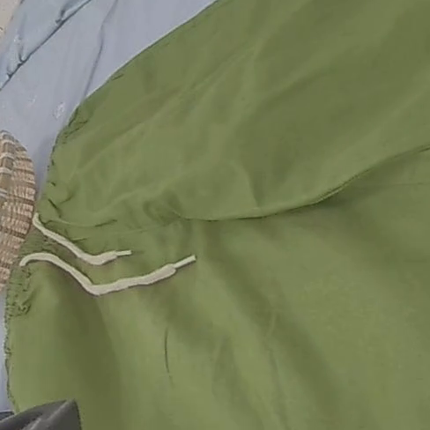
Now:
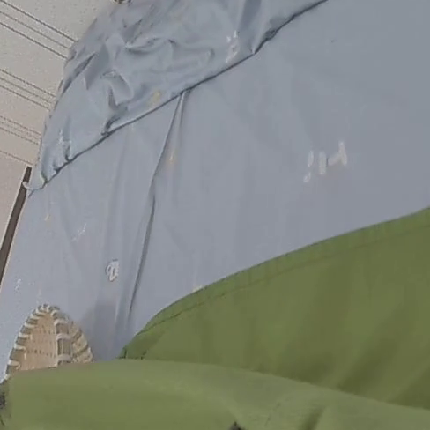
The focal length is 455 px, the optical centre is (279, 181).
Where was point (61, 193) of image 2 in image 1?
[13, 90]
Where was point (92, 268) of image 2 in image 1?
[40, 120]
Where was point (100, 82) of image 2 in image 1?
out of view
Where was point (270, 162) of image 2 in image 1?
out of view
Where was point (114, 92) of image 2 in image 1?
out of view
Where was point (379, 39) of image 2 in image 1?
out of view
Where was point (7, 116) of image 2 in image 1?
out of view
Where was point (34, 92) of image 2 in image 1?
out of view
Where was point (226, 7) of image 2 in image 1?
out of view
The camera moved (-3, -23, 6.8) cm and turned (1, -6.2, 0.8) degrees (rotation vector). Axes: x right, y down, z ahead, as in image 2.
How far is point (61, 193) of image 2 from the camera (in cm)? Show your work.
Match in image 1: (13, 90)
Lens distortion: too large to triangulate
Depth by eye ≈ 103.0 cm
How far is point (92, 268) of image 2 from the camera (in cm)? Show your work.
Match in image 1: (40, 120)
Lens distortion: too large to triangulate
Depth by eye ≈ 70.9 cm
